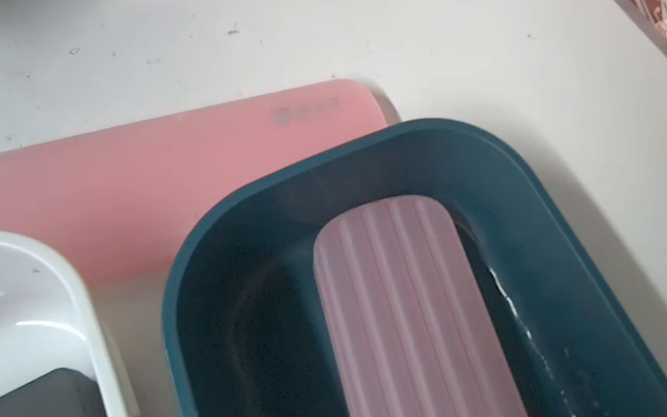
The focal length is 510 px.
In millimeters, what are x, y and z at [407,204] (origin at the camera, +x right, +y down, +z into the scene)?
(40, -3, 267)

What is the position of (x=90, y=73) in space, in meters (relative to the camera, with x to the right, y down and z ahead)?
(-0.143, -0.078, 0.327)

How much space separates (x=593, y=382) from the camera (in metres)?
0.234

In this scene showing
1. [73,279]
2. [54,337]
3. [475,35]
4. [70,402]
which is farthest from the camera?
[475,35]

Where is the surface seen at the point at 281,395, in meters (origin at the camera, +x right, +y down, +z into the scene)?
(-0.021, 0.078, 0.251)

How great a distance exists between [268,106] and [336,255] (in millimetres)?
99

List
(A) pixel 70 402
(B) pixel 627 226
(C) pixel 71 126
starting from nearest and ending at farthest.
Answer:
(A) pixel 70 402, (B) pixel 627 226, (C) pixel 71 126

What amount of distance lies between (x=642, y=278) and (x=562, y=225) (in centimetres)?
9.5

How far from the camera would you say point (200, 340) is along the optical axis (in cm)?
22.4

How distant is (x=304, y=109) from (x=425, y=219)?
93mm

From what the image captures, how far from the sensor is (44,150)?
0.288m

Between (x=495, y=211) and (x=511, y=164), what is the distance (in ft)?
0.114

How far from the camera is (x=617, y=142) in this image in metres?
0.310

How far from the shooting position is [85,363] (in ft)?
0.853

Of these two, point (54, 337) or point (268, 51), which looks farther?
point (268, 51)

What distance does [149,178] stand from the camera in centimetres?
28.2

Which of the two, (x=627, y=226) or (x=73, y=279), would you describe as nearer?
(x=73, y=279)

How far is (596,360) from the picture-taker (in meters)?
0.229

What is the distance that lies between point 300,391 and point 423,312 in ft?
0.216

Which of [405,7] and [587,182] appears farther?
[405,7]

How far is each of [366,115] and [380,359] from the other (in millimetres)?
127

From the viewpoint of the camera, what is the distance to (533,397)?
246 millimetres

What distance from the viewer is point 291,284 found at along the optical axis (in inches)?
10.67
